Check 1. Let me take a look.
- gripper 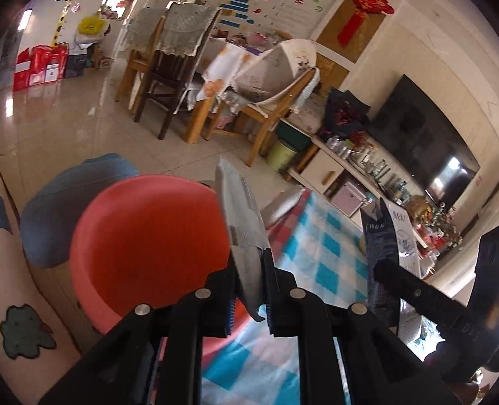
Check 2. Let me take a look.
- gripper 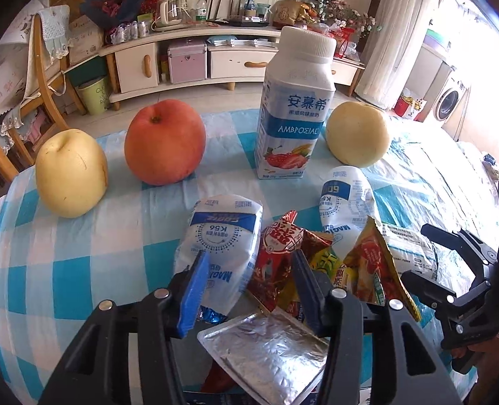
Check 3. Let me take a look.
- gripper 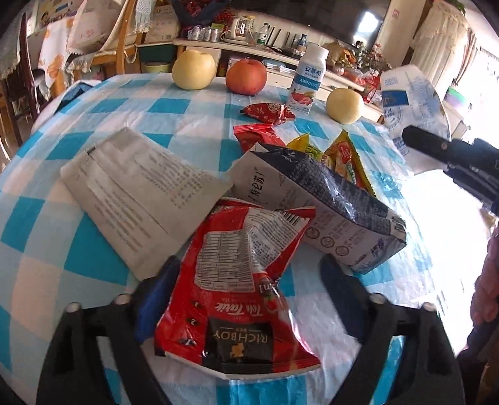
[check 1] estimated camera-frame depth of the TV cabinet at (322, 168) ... 1.49 m
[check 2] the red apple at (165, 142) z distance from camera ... 0.14 m
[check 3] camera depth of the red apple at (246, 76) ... 0.30 m
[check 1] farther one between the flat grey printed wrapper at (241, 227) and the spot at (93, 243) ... the spot at (93, 243)
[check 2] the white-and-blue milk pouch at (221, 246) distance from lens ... 0.11 m
